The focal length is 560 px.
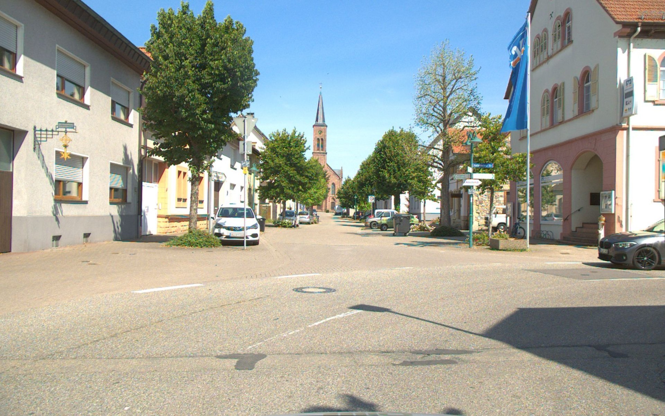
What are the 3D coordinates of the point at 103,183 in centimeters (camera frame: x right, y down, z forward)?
(-843, -73, 2009)

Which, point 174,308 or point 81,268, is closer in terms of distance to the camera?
point 174,308

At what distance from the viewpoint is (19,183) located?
15.2m

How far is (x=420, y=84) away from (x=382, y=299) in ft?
85.6

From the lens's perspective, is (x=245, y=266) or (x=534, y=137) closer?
(x=245, y=266)

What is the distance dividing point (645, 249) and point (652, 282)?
3280mm

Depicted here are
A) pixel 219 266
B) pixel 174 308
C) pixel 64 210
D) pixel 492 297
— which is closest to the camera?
pixel 174 308

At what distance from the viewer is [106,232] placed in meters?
20.3

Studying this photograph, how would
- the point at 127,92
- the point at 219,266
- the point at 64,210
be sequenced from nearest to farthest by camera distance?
the point at 219,266 < the point at 64,210 < the point at 127,92

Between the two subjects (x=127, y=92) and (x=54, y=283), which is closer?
(x=54, y=283)

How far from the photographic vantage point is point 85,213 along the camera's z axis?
1871 cm

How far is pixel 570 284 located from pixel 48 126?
14.7m

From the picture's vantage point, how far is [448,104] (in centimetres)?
3505

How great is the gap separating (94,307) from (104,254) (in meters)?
8.32

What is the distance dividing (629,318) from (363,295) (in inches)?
156

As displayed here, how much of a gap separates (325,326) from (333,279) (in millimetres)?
4461

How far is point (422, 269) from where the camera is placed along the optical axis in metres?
13.6

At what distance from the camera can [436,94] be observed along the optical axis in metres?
32.5

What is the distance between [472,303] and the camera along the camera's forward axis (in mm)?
8900

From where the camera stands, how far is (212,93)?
69.7 feet

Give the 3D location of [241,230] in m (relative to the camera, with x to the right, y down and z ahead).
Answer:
(-3.52, 0.89, 20.30)

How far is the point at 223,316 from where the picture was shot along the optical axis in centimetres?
752

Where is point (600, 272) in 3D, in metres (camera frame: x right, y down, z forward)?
(6.43, 1.58, 13.71)
